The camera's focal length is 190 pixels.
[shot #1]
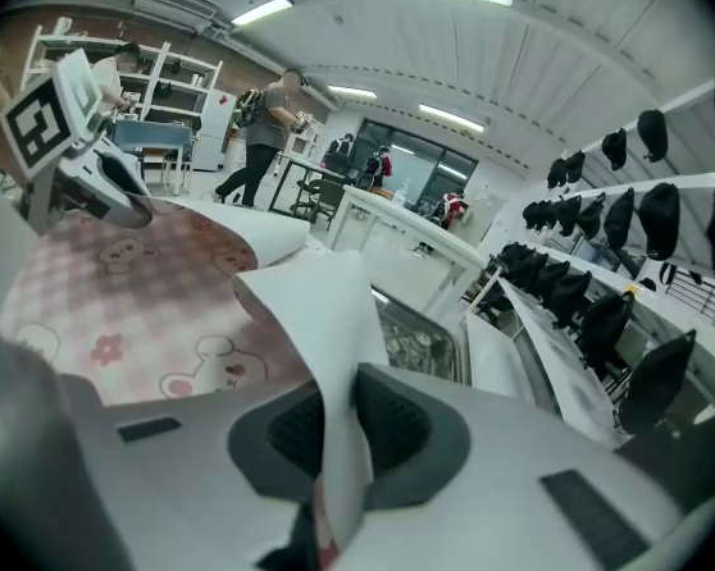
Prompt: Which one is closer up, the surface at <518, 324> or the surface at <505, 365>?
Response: the surface at <505, 365>

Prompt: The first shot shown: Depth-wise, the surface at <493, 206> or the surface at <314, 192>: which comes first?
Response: the surface at <314, 192>

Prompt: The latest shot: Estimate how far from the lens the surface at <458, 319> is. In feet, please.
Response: approx. 6.5 feet

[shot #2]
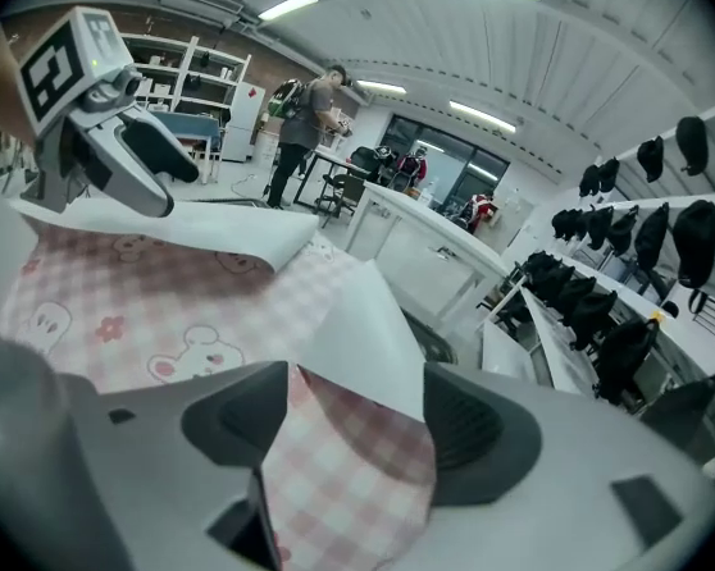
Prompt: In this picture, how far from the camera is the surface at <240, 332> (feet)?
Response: approx. 0.6 feet

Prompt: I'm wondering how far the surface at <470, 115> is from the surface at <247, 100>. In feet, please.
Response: approx. 14.7 feet

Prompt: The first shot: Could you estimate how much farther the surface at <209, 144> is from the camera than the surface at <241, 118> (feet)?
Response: approx. 3.7 feet

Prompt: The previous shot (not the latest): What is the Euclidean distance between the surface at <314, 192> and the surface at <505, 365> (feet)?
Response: approx. 8.3 feet

